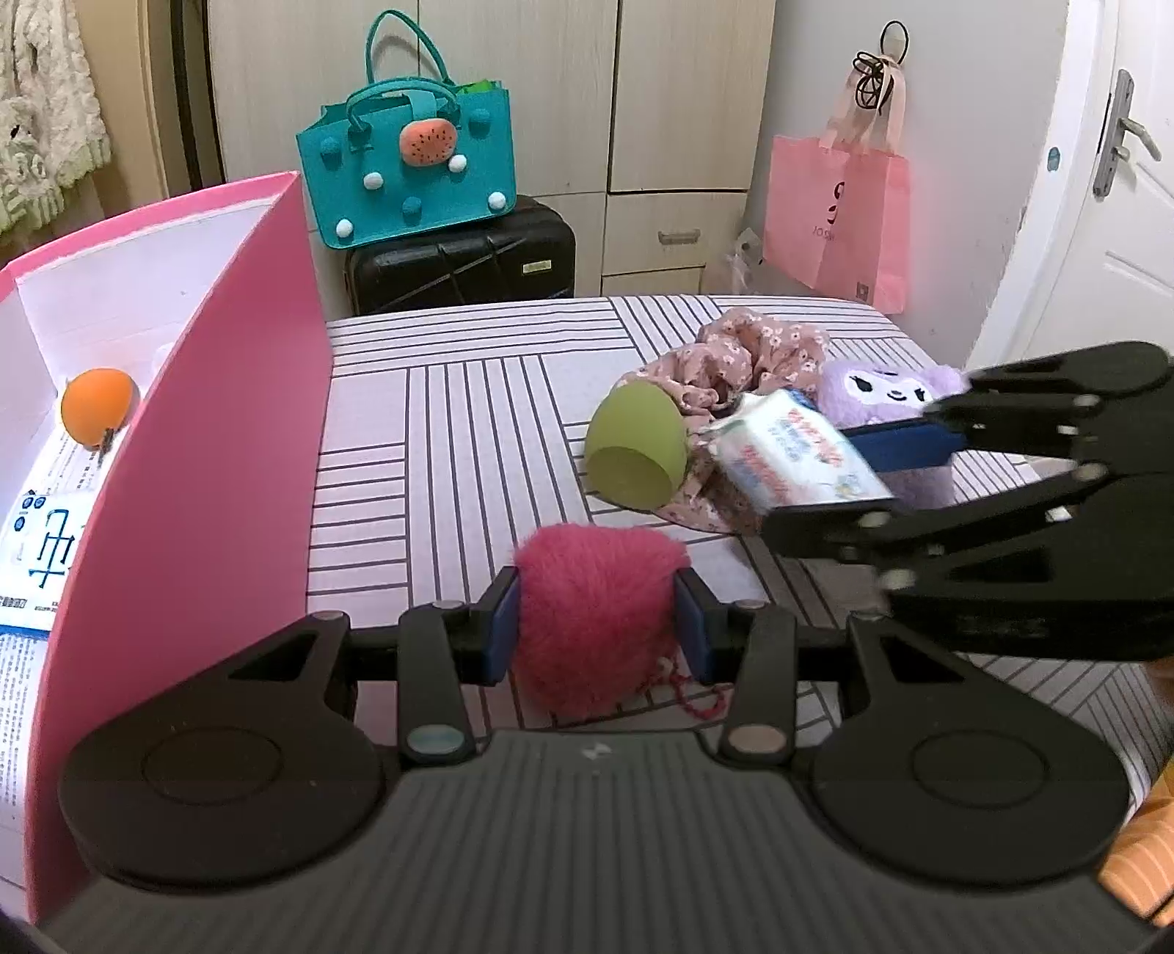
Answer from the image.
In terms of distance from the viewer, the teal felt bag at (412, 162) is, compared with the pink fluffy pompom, farther.
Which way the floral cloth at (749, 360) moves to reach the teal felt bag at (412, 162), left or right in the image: left.
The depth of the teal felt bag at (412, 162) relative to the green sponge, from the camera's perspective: farther.
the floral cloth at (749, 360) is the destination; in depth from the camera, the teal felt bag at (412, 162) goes closer
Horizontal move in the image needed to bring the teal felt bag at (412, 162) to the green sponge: right.
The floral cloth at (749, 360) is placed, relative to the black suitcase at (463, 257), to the right in this shot.
